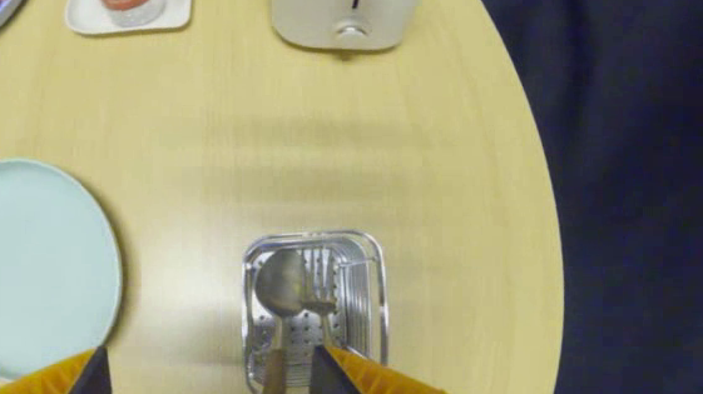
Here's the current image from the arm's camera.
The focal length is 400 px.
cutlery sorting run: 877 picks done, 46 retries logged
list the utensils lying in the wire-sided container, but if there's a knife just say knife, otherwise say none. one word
None

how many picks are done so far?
877 picks

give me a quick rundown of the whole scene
Looking down at a pale wood-look table with a curved edge and dark fabric beyond it. A metal basket with a spoon and fork sits near the gripper's orange fingers, with a light blue-green round plate off to the left. At the top there's part of a white appliance and a small white dish with something reddish on it.

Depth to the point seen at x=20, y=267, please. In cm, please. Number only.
24.7

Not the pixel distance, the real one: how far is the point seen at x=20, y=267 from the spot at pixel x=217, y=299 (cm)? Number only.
17.4

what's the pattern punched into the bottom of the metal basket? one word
Holes

